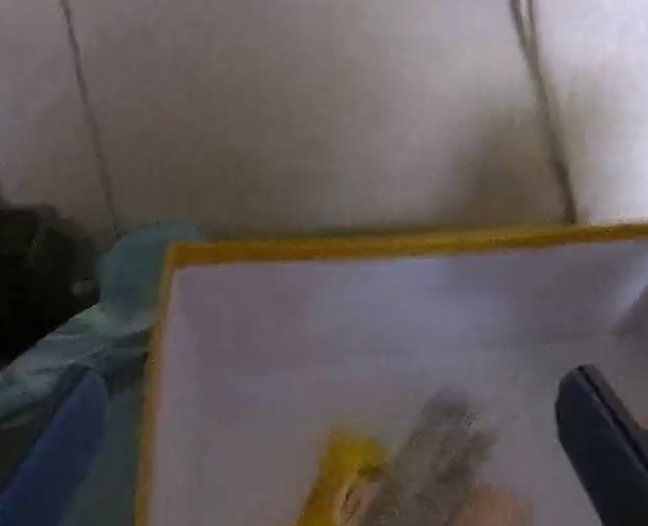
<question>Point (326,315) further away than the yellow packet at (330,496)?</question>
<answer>yep</answer>
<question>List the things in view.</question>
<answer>Yellow-rimmed white bin, yellow item, greyish item, teal material, dark object at left, pale surface, gripper fingers.</answer>
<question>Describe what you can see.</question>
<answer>Between my two dark gripper fingers is a white box or bin with a yellow rim, holding a blurry yellow item and a greyish one, with a pale surface behind it and teal material to the left.</answer>
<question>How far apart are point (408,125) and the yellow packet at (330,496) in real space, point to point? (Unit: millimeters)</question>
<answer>approximately 234 mm</answer>
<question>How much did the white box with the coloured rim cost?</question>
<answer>I can't tell its price from a photo.</answer>
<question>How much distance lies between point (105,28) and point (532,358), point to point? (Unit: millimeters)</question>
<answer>approximately 349 mm</answer>
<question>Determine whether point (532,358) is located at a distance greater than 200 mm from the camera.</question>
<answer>yep</answer>
